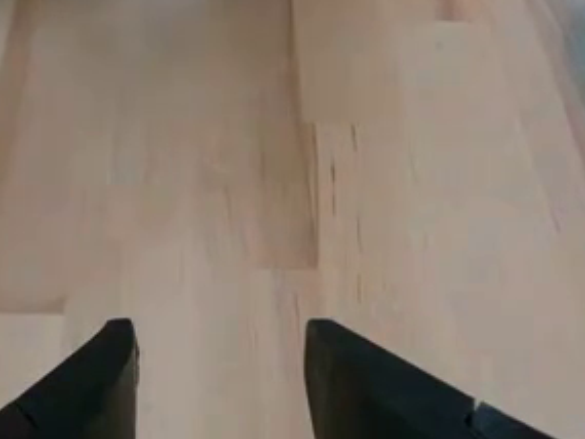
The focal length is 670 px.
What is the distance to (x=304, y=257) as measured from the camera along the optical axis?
25.8cm

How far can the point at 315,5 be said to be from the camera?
339 millimetres

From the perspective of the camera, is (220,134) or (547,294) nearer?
(547,294)

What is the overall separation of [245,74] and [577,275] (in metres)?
0.158

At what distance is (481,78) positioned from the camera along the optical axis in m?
0.321

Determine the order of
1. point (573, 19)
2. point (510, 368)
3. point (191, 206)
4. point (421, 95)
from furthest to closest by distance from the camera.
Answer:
point (573, 19), point (421, 95), point (191, 206), point (510, 368)

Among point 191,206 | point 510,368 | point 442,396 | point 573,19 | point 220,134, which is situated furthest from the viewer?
point 573,19

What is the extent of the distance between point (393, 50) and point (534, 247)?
0.113m

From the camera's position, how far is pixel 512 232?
276 millimetres

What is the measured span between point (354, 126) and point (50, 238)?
0.451 ft

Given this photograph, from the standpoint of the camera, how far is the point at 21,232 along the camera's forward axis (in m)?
0.248

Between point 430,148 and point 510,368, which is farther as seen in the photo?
point 430,148

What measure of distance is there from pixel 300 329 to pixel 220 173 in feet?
0.245

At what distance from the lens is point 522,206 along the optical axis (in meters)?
0.284

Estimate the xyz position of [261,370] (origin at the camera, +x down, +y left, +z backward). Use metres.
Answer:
(0.052, 0.011, -0.231)

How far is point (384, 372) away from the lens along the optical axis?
8.8 cm

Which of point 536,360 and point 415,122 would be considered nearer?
point 536,360

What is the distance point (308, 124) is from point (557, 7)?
14.8 centimetres

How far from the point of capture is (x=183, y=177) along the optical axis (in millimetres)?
272

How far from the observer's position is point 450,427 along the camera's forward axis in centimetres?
7.3

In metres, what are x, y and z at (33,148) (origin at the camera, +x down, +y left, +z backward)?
(-0.030, 0.110, -0.271)

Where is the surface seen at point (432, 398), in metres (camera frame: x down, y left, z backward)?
(0.021, -0.016, -0.080)

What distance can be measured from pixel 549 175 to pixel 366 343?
8.57 inches
